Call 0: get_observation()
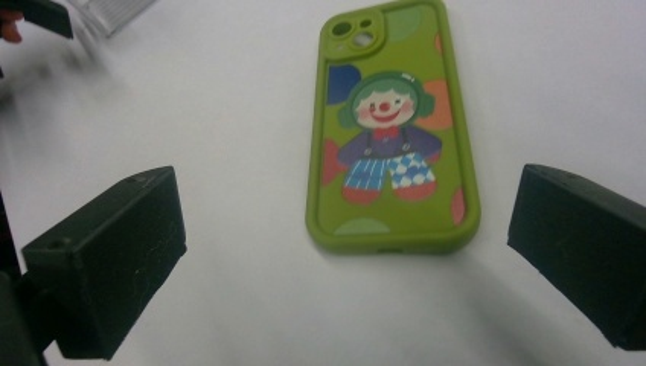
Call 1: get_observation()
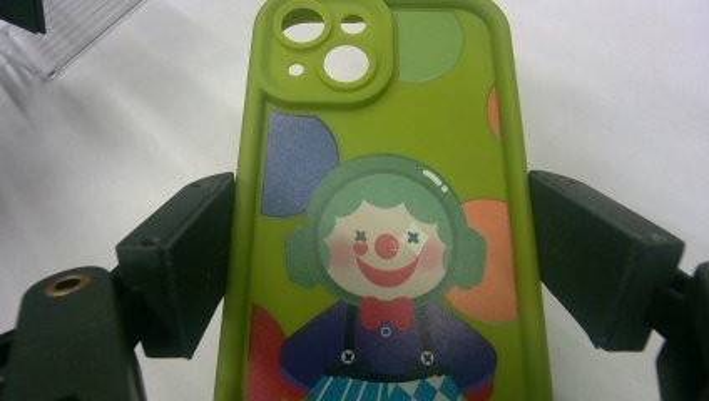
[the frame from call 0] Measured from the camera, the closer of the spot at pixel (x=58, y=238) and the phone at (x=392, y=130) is the spot at pixel (x=58, y=238).
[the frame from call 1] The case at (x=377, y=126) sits 9.0 centimeters from the camera.
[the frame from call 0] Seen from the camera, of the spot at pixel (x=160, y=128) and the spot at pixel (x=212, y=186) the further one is the spot at pixel (x=160, y=128).
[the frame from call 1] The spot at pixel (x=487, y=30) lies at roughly 9.7 centimeters from the camera.
